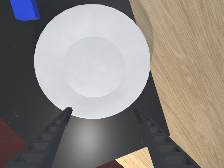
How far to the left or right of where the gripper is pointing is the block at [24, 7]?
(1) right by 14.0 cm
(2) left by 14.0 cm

2

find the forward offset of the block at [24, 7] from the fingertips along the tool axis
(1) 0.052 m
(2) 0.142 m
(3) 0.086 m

2

